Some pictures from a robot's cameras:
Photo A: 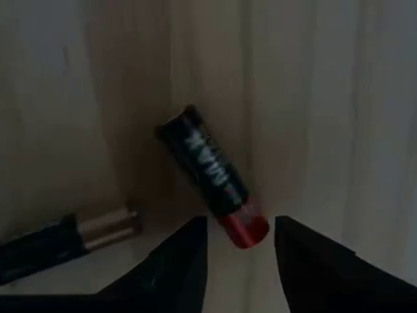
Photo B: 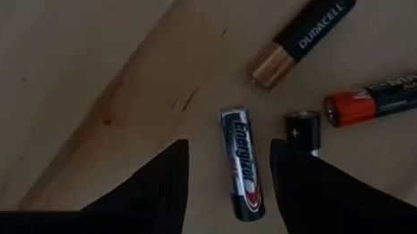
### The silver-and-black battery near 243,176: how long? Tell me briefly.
Roughly 0.047 m at its longest.

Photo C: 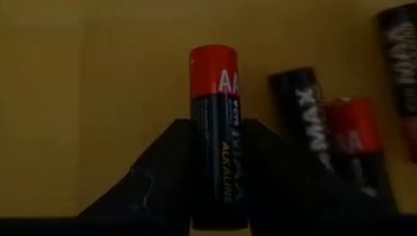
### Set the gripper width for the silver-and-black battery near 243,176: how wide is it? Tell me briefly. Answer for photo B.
roughly 0.011 m

